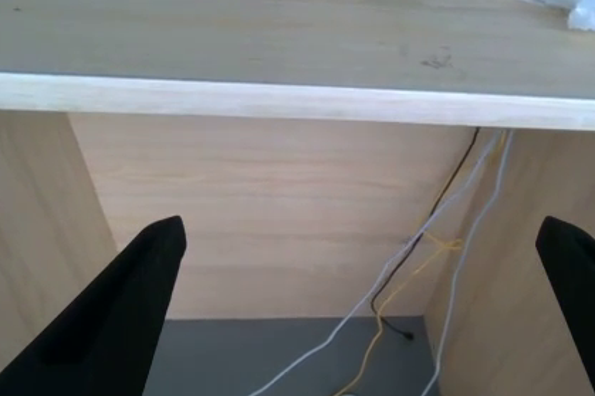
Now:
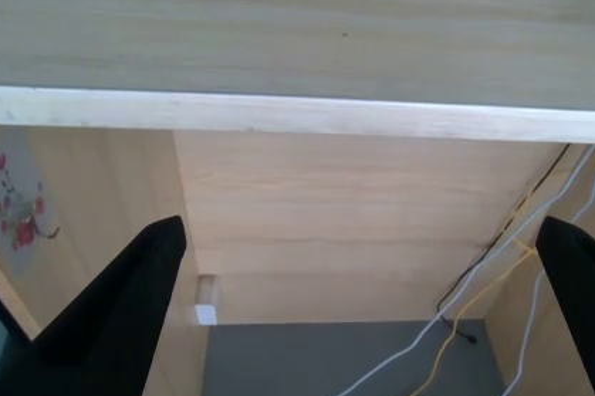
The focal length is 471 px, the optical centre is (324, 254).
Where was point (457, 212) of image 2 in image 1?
[375, 206]
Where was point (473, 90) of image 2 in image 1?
[97, 61]
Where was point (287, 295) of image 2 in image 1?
[216, 290]
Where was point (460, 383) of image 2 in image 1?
[392, 380]
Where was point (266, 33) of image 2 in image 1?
out of view
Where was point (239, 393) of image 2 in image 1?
[165, 387]
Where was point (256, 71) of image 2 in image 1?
out of view
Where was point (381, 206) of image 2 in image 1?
[294, 200]
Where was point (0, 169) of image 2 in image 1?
out of view
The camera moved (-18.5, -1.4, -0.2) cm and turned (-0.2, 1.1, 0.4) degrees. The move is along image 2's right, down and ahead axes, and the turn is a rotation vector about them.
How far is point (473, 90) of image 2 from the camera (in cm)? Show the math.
Match in image 1: (97, 61)
Lens distortion: small
Corrected for the turn = (97, 61) rotated by (0.2, -1.1, -0.4) degrees = (84, 59)
Disparity in x = 84 − 473 = -389 px
Pixels from centre = 84 − 324 = -240 px
Depth = (focal length × move right − pixels from centre × move ahead) ÷ disparity = (471 × (-18.5) − (-240) × (-0.2)) ÷ (-389) = (-8713.5 − 48) ÷ (-389) = -8761.5 ÷ (-389) = 22.5 cm
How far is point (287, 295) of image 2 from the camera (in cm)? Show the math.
Match in image 1: (216, 290)
Lens distortion: small
Corrected for the turn = (216, 290) rotated by (0.2, -1.1, -0.4) degrees = (207, 289)
Disparity in x = 207 − 287 = -80 px
Pixels from centre = 207 − 324 = -117 px
Depth = (focal length × move right − pixels from centre × move ahead) ÷ disparity = (471 × (-18.5) − (-117) × (-0.2)) ÷ (-80) = (-8713.5 − 23.4) ÷ (-80) = -8736.9 ÷ (-80) = 109.2 cm
